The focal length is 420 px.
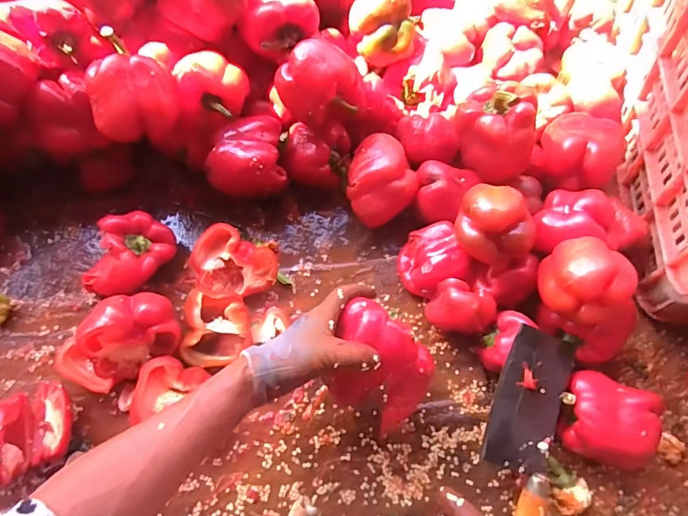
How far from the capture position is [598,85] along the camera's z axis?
1.901 feet

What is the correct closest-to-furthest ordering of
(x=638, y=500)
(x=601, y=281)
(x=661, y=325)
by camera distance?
1. (x=601, y=281)
2. (x=638, y=500)
3. (x=661, y=325)

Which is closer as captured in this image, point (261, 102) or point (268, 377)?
point (268, 377)

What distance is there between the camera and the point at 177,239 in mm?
585

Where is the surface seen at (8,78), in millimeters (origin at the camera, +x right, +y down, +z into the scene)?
(-372, -199, 461)

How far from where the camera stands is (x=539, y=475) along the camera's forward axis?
17.61 inches

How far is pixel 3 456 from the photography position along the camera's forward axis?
16.57 inches

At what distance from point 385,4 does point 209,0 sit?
0.716ft

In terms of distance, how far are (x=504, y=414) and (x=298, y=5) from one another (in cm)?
52.9

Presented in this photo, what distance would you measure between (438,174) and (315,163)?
160mm

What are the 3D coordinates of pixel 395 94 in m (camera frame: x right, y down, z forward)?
(0.077, -0.244, 0.621)

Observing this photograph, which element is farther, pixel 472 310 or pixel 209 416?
pixel 472 310

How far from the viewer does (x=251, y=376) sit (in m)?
0.36

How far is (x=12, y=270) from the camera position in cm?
56.4

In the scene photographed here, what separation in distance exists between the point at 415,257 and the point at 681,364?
1.260 ft

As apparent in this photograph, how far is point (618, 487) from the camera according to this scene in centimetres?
50.1

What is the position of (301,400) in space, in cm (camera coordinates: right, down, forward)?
(-5.2, 17.6, 51.1)

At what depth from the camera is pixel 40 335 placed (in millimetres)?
533

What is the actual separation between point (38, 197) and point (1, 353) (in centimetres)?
21.4

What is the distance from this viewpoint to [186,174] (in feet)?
2.07

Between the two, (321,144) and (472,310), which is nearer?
(472,310)

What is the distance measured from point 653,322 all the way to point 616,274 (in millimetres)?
213

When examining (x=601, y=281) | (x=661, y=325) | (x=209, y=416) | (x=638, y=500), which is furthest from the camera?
(x=661, y=325)
